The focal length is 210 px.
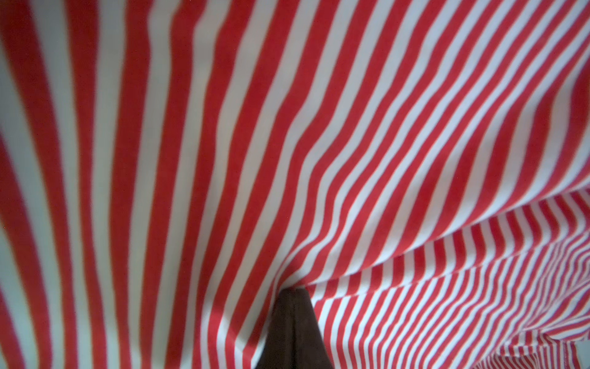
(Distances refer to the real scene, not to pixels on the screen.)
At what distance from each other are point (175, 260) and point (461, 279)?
148 mm

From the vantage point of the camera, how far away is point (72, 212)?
0.063 metres

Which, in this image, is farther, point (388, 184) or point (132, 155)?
point (388, 184)

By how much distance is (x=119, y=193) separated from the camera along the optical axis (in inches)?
2.52

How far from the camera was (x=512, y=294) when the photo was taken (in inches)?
5.04

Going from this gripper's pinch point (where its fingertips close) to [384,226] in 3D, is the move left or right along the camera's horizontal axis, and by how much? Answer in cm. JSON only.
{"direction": "right", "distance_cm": 4.1}

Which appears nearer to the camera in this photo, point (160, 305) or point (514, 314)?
point (160, 305)

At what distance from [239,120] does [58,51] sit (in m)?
0.044

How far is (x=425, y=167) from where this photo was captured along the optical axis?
8.4 cm

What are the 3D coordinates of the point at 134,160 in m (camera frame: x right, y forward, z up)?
(-0.048, 0.062, 0.007)

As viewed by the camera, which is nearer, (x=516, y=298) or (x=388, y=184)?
(x=388, y=184)

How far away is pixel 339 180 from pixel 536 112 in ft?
0.250

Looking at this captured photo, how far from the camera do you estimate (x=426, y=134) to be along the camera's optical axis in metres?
0.078

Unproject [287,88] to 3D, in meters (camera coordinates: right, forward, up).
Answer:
(-0.002, 0.065, 0.028)

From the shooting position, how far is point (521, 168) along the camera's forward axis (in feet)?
0.260

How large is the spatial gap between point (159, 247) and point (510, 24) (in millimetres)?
134

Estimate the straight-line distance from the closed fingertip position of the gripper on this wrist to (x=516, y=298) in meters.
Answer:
0.146

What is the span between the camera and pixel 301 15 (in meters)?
0.057

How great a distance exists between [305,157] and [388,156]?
0.033 metres

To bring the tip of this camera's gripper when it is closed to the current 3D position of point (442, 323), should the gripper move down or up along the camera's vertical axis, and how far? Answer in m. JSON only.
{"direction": "down", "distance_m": 0.031}

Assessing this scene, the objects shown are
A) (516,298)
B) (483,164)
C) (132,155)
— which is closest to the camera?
(132,155)

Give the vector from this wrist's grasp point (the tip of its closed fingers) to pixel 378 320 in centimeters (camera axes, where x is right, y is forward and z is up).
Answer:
(4.9, 2.3, -2.2)

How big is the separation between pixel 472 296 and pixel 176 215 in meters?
0.166

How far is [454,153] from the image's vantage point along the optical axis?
0.271 feet

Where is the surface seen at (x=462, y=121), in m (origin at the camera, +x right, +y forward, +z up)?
(0.063, 0.077, 0.022)

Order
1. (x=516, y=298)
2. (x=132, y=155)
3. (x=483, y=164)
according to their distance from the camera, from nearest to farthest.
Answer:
1. (x=132, y=155)
2. (x=483, y=164)
3. (x=516, y=298)

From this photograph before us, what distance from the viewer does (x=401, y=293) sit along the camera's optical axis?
11.4cm
